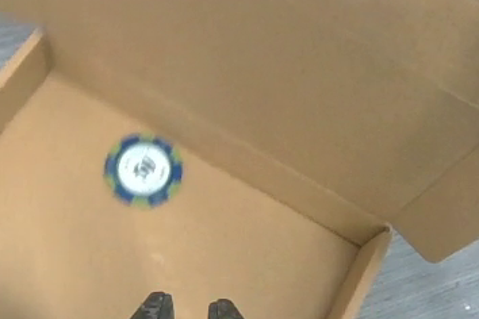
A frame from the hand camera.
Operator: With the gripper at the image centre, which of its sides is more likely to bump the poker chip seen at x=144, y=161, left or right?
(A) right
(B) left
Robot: B
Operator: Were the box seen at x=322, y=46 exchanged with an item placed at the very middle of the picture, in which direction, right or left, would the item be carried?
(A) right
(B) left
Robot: A
